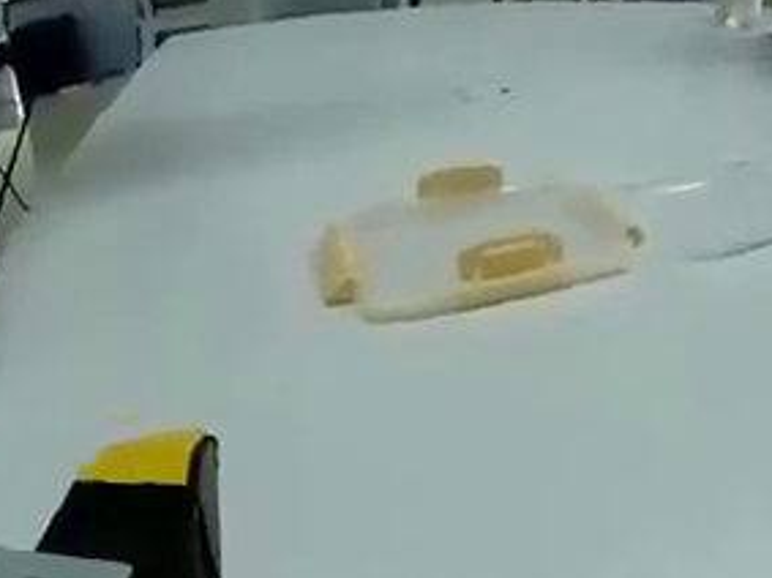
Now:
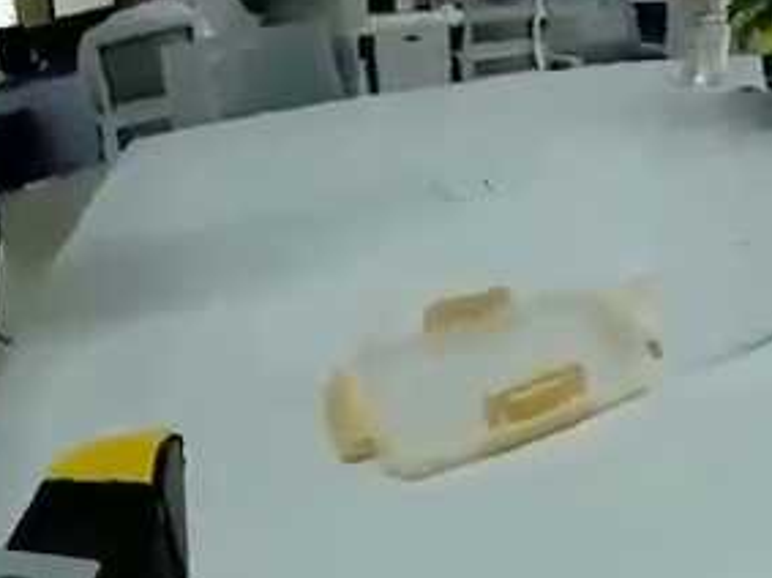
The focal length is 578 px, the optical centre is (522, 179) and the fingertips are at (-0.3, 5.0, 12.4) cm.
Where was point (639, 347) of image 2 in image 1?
[619, 232]
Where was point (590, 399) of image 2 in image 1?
[566, 269]
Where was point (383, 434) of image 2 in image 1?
[364, 282]
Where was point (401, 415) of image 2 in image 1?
[383, 267]
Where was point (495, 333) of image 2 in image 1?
[482, 204]
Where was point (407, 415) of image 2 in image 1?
[389, 268]
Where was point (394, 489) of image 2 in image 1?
[369, 333]
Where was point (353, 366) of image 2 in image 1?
[346, 223]
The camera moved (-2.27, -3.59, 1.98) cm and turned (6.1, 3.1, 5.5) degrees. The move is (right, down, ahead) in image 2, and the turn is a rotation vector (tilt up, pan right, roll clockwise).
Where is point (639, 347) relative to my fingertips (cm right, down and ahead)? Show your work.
Same point in image 1: (619, 232)
Lens distortion: too large to triangulate
Depth by eye ≈ 35.3 cm
Right of the camera ≈ 7.5 cm
Down from the camera ≈ 10.8 cm
Offset = (right, down, depth) - fingertips = (7.5, 10.8, 35.3) - (-0.3, 5.0, 12.4) = (7.8, 5.8, 22.9) cm
If I closed now, would that point be between the fingertips? no
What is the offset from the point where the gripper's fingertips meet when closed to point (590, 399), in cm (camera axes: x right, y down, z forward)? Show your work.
Same point in image 1: (566, 269)
Lens distortion: too large to triangulate
Depth by eye ≈ 31.7 cm
Right of the camera ≈ 4.0 cm
Down from the camera ≈ 12.8 cm
Offset = (right, down, depth) - fingertips = (4.0, 12.8, 31.7) - (-0.3, 5.0, 12.4) = (4.3, 7.8, 19.3) cm
If I closed now, would that point be between the fingertips? no
